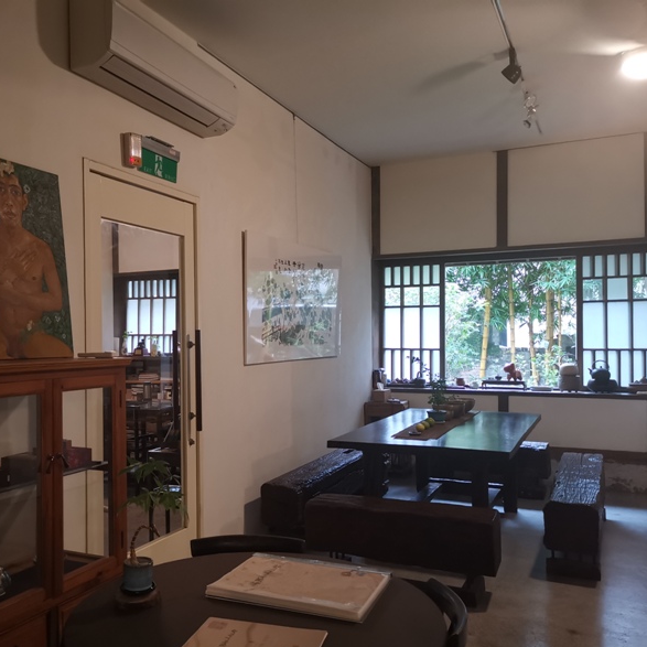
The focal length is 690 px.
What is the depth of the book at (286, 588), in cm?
151.3
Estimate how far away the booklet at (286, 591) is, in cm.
151.3
